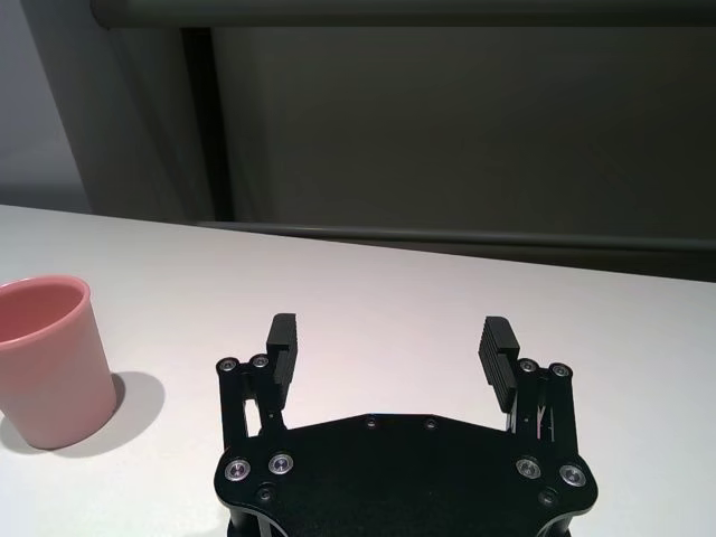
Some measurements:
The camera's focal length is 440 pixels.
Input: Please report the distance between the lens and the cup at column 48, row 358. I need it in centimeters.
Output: About 22.9 centimeters from the camera.
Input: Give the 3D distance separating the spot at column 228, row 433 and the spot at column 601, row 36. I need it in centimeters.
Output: Looks like 89.1 centimeters.
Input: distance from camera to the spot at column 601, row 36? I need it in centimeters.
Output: 74.7 centimeters or so.
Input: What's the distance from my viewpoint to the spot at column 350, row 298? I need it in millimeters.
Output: Its depth is about 396 millimeters.
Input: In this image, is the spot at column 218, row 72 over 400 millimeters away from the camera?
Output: Yes
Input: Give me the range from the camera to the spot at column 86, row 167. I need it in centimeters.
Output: Around 61.2 centimeters.
